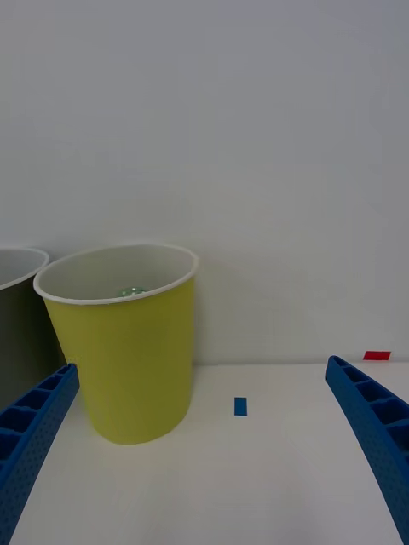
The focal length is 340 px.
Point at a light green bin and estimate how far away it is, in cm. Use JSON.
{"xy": [127, 374], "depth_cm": 39.5}
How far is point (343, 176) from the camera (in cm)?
47.4
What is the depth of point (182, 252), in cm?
48.8
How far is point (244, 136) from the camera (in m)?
0.459
